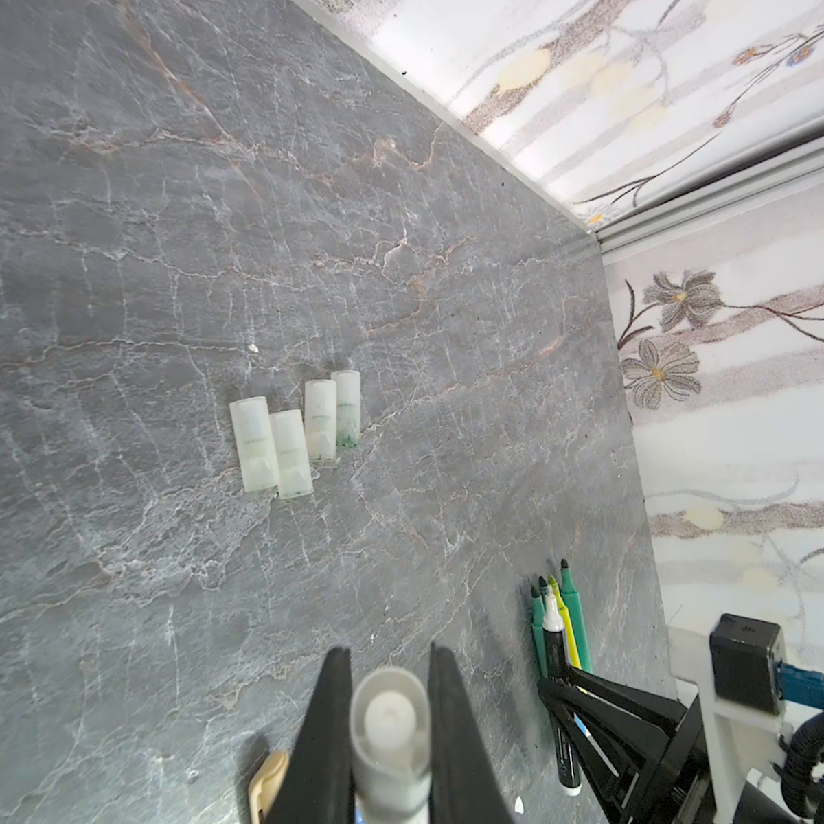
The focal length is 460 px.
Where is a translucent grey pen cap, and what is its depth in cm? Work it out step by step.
Location: (388, 705)
Endpoints: (351, 745), (430, 745)
Size in the image = 430 − 351 = 79 px
Physical size ≈ 1.2 cm
Distance from the camera = focal length × physical size ÷ size in the image = 460 × 1.2 ÷ 79 = 7.0 cm
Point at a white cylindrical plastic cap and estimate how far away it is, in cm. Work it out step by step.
Location: (288, 421)
Endpoints: (286, 410), (297, 496)
Size in the image = √((297 − 286)² + (496 − 410)²) = 87 px
Physical size ≈ 3.5 cm
Distance from the camera = focal length × physical size ÷ size in the image = 460 × 3.5 ÷ 87 = 18.5 cm
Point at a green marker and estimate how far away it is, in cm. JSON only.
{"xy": [567, 581], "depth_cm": 39.3}
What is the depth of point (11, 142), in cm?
15.3
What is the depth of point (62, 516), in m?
0.146
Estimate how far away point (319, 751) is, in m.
0.066
